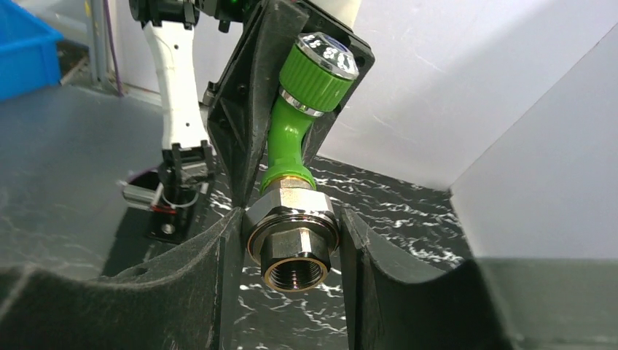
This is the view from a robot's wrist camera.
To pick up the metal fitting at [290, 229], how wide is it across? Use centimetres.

3.7 cm

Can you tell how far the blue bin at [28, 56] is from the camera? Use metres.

0.599 m

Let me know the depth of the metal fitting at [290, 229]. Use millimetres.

122 mm

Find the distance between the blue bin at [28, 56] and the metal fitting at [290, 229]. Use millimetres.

757 mm

